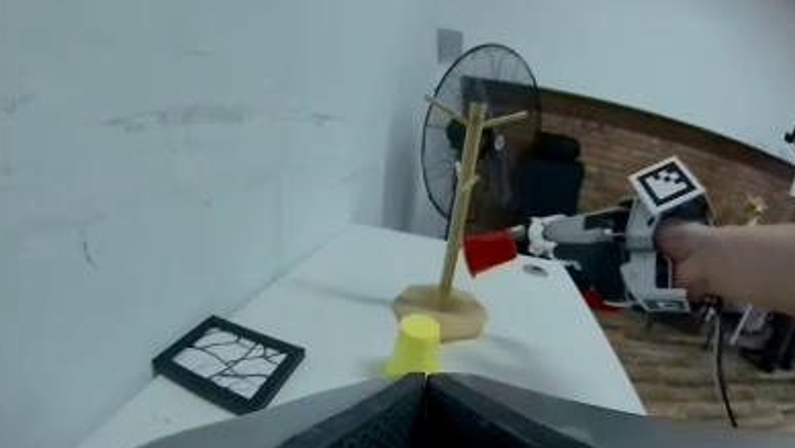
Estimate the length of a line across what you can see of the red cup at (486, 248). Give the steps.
True span ~ 8.4 cm
Edges: (463, 258), (513, 238)
Span in pixels = sqrt((513 - 463)**2 + (258 - 238)**2) = 54 px
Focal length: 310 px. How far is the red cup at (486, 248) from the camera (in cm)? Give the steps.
Depth = focal length * true span / span in pixels = 310 * 8.4 / 54 = 48.2 cm
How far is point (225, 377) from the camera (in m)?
0.298
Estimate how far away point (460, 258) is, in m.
0.751
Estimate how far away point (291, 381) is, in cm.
33.0
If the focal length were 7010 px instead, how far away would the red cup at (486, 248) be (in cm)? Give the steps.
Depth = focal length * true span / span in pixels = 7010 * 8.4 / 54 = 1090.4 cm
